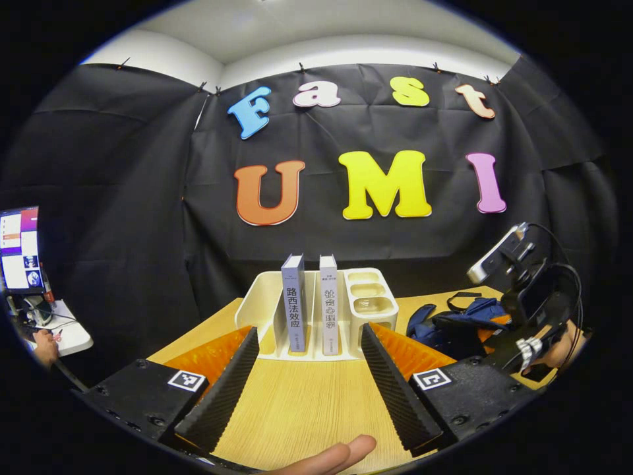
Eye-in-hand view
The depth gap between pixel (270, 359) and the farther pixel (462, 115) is 11.2in.
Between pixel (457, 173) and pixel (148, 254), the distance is 52.1in.
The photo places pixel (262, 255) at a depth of 32.0in.
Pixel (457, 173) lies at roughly 26.7in from the camera.
